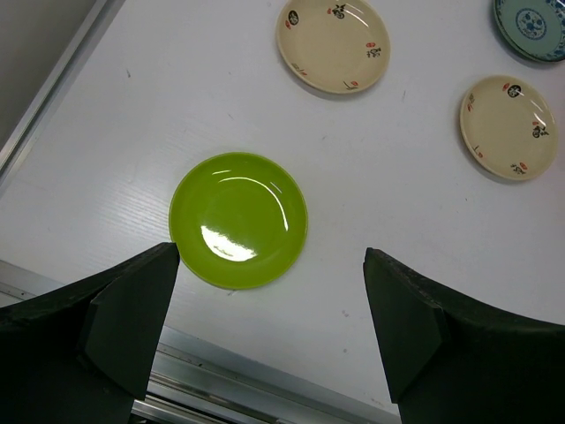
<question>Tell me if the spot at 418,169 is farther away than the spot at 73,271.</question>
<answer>yes</answer>
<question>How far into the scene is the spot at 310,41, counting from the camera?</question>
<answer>around 44.7 centimeters</answer>
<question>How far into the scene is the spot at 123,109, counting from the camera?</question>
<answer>around 39.2 centimeters</answer>
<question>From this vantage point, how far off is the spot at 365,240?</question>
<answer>around 41.5 centimeters</answer>
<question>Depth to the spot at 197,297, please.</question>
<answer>around 37.1 centimeters</answer>
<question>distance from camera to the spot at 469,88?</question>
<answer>around 48.2 centimeters</answer>
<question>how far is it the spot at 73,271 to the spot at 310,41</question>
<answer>around 39.0 centimeters</answer>
